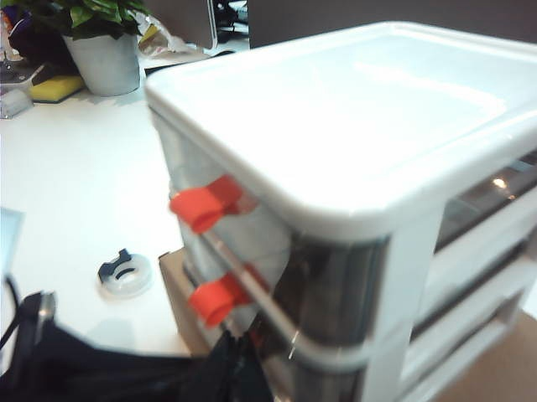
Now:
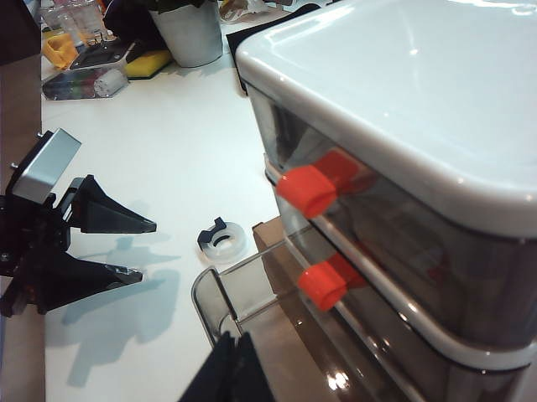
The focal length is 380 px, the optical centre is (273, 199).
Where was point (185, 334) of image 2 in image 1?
hidden
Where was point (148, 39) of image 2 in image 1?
[59, 64]
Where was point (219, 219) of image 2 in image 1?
[124, 250]
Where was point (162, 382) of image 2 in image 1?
out of view
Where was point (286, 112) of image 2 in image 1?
[184, 141]
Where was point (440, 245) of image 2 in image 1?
[300, 255]
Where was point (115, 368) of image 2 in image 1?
out of view
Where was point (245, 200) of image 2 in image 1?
[153, 232]
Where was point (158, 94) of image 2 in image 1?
[65, 119]
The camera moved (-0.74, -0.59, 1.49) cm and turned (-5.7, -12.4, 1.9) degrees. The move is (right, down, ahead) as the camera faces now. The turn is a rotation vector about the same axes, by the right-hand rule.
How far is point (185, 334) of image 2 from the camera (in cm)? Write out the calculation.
In image 1: hidden, so can't triangulate
Depth by eye ≈ 34.6 cm
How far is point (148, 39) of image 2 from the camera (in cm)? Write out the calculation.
In image 1: (59, 64)
Lens distortion: small
Corrected for the turn = (59, 64) rotated by (5.7, 12.4, -1.9) degrees = (147, 40)
Disparity in x = 147 - 148 = -1 px, too small to triangulate
Depth by eye ≈ 97.3 cm
